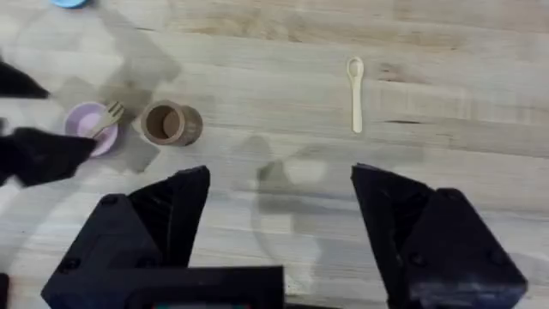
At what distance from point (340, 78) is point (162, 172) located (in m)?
0.296

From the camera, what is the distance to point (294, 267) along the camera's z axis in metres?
0.456

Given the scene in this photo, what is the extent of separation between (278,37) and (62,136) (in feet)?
1.004

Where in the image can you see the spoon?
[357,93]

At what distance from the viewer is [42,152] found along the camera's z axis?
30.5 cm

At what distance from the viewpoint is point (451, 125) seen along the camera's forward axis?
461 mm

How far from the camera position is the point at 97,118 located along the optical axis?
460 mm

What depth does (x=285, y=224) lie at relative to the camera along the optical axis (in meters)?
0.458

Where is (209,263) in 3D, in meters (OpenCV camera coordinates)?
(-0.100, 0.165, 0.457)

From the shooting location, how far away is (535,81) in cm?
46.2

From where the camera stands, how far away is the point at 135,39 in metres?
0.466

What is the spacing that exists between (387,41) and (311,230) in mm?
300

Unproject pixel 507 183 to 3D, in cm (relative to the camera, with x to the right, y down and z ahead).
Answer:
(33.4, 4.9, 45.7)

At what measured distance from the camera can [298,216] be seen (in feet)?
1.501

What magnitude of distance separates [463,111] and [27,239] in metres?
0.666
